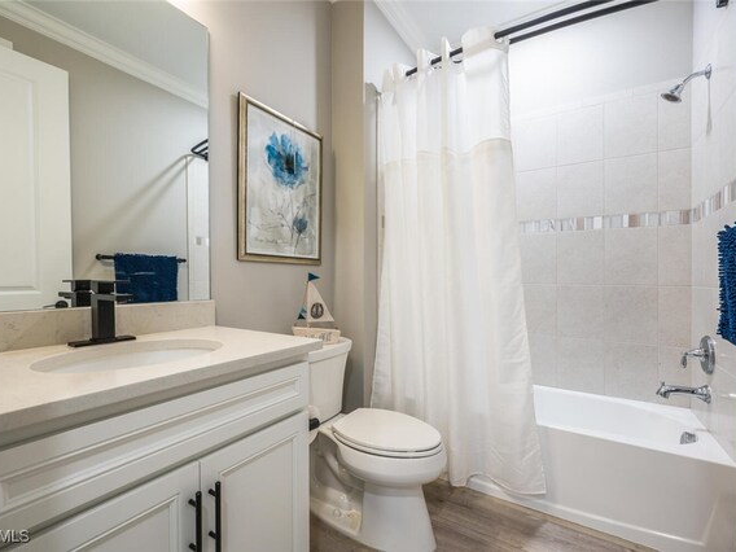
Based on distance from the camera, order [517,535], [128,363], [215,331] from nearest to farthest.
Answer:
[128,363] < [215,331] < [517,535]

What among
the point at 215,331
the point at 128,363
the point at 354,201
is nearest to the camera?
the point at 128,363

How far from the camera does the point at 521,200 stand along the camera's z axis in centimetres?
238

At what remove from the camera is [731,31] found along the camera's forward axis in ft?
4.51

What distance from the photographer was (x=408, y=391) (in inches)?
71.7

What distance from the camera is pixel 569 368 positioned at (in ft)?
7.21

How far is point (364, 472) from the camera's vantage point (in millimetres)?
1317

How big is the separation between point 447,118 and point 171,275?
1421 mm

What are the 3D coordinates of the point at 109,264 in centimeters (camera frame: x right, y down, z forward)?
(-83, -4, 108)

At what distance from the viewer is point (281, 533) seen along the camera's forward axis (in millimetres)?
971

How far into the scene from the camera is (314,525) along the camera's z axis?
155cm

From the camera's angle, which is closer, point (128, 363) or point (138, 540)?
point (138, 540)

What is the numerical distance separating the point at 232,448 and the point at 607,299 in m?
2.16

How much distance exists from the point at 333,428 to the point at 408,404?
51cm

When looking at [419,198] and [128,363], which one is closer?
[128,363]

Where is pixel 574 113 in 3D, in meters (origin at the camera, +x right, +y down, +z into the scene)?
(1.27, -1.00, 2.20)

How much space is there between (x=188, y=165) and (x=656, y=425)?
8.34 feet

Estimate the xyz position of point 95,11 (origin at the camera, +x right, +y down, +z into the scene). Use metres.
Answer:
(-0.85, -0.83, 1.05)

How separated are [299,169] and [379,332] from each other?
966mm

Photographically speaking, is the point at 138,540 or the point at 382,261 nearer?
the point at 138,540

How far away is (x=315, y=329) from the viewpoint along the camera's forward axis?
160 cm

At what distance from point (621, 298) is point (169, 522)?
2.33 meters

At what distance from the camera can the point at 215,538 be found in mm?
763
